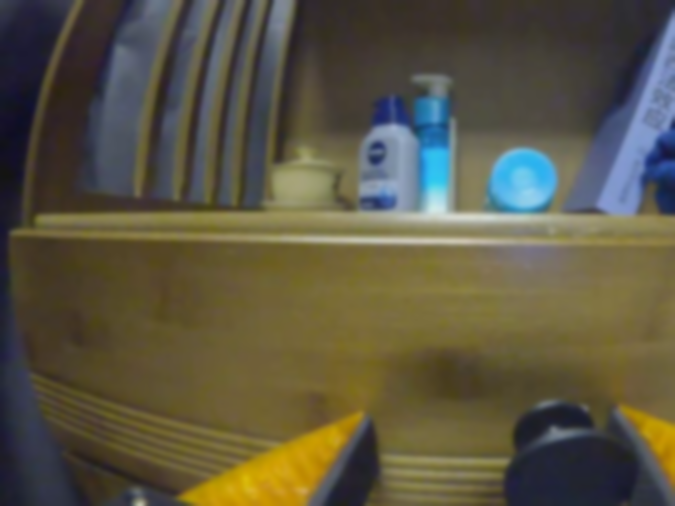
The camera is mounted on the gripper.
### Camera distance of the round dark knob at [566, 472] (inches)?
3.8 in.

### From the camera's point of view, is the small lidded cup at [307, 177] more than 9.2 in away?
Yes.

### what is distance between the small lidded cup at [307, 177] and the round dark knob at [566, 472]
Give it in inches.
15.1 in.

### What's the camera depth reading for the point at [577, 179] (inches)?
17.1 in.

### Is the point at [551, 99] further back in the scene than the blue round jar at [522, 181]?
Yes.

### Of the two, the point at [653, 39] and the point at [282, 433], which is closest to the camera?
The point at [282, 433].

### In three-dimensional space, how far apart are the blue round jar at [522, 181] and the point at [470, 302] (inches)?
3.6 in.

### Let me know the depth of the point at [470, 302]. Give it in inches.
5.5 in.

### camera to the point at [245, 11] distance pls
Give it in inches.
16.1 in.

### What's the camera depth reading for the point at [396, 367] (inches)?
5.8 in.

